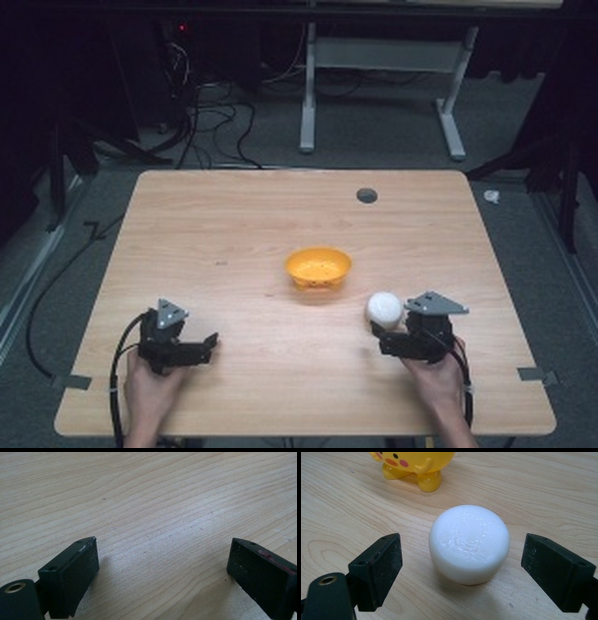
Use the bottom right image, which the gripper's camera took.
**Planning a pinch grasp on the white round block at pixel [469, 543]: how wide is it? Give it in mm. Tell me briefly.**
61mm, roughly.

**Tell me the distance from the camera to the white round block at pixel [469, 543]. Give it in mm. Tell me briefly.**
Roughly 113mm.

